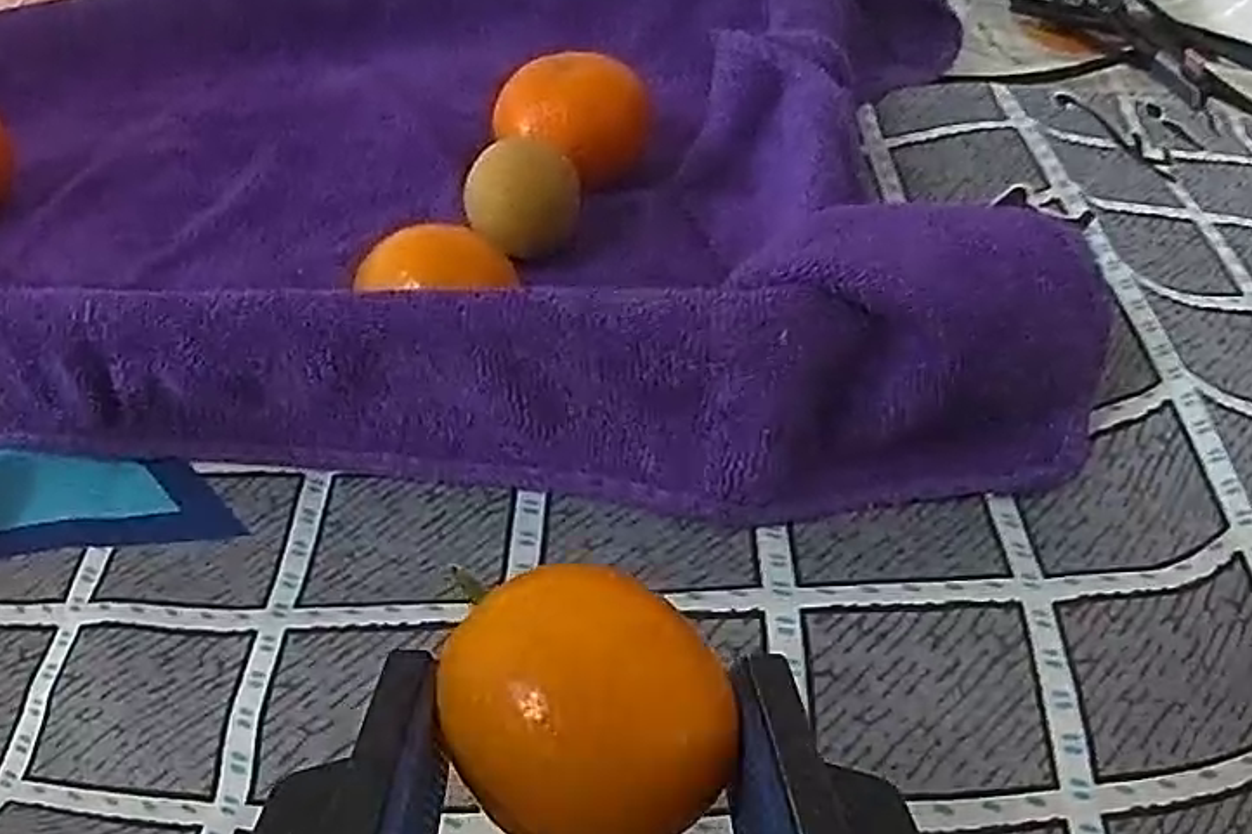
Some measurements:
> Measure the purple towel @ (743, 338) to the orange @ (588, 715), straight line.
8.7 cm
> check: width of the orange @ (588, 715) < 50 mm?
yes
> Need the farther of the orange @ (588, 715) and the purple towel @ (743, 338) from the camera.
the purple towel
